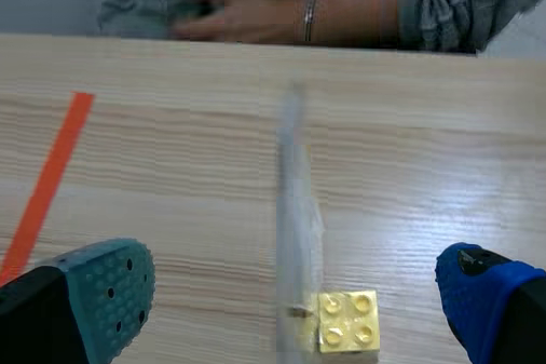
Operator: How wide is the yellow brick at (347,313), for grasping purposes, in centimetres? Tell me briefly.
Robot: The true width of the yellow brick at (347,313) is 3.4 centimetres.
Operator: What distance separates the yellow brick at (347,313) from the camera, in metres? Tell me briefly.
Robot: From the lens, the yellow brick at (347,313) is about 0.247 metres away.
